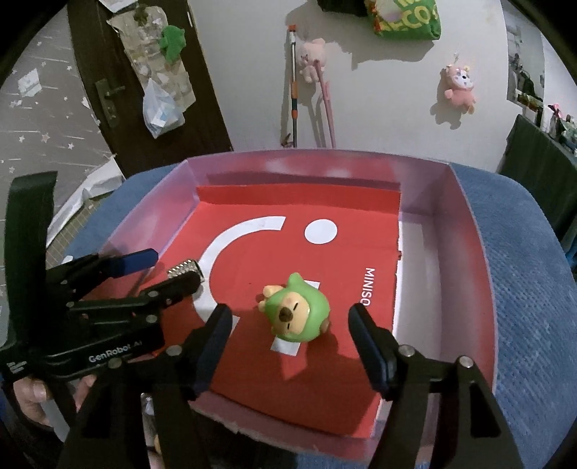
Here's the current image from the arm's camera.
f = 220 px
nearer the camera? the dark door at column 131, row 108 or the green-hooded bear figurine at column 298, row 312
The closer one is the green-hooded bear figurine.
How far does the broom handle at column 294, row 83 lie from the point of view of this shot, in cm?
89.8 cm, roughly.
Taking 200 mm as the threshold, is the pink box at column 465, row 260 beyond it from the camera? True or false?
False.
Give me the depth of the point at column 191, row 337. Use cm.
Roughly 8.2 cm from the viewpoint.
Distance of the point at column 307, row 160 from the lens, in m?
0.214 m or so.
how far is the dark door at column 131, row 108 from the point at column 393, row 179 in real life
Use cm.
It comes to 110.4 cm.
